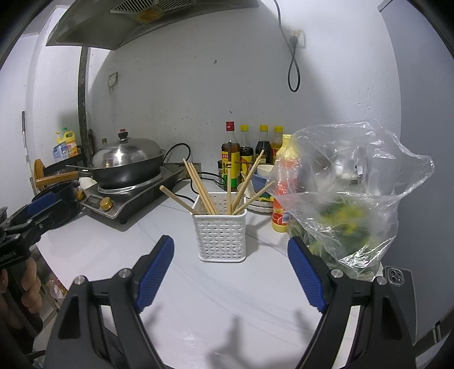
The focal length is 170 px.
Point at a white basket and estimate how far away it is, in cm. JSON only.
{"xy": [221, 235], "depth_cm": 31.5}
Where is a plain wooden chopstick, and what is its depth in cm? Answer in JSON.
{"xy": [256, 196], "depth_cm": 28.7}
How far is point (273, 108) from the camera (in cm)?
61.6
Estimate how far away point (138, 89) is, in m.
0.73
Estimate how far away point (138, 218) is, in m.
0.50
